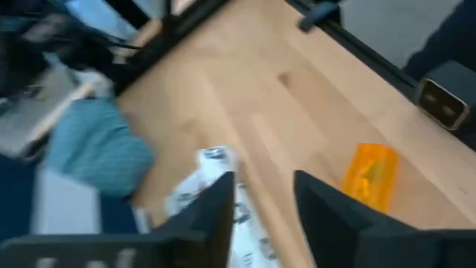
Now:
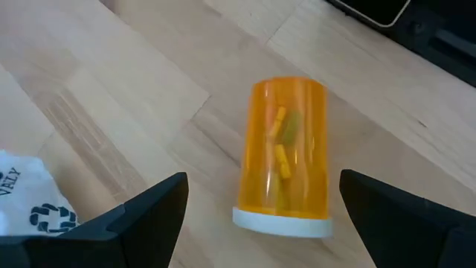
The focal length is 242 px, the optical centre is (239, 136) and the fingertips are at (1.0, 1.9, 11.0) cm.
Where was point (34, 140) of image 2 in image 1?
[229, 141]
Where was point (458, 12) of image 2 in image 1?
out of view
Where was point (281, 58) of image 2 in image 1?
[380, 133]
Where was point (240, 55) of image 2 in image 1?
[355, 126]
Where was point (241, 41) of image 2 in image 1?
[358, 119]
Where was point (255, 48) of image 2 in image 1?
[366, 125]
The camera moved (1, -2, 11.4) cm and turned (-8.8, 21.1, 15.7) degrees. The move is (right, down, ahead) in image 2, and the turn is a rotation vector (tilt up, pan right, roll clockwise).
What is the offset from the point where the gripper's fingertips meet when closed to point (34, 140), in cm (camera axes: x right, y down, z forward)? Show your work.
Match in image 1: (229, 141)
Lens distortion: small
With the camera's turn undone = (229, 141) rotated by (8.8, -21.1, -15.7) degrees = (131, 118)
Parallax in x = 131 - 34 = 97 px
Pixels from centre = 131 - 239 = -108 px
Depth = (focal length × move right - pixels from centre × move ahead) / parallax = (242 × 1 - (-108) × 11.4) / 97 = (242 - (-1231.2)) / 97 = 1473.2 / 97 = 15.2 cm
Right of the camera ≈ -13.1 cm
Down from the camera ≈ 0.2 cm
Offset = (right, down, depth) - fingertips = (-13.1, 0.2, 15.2) - (1.0, 1.9, 11.0) = (-14.1, -1.7, 4.2) cm
Would the fingertips close on that exact spot? no
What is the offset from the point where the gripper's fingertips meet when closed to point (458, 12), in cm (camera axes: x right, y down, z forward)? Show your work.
Match in image 1: out of view, so can't triangulate
Depth ≈ 10.3 cm
Right of the camera = (x - centre x) × depth / focal length = (458 - 239) × 10.3 / 242 = 9.3 cm
Down from the camera = (y - centre y) × depth / focal length = (12 - 136) × 10.3 / 242 = -5.3 cm
Offset = (right, down, depth) - fingertips = (9.3, -5.3, 10.3) - (1.0, 1.9, 11.0) = (8.3, -7.2, -0.7) cm
Would the fingertips close on that exact spot? no
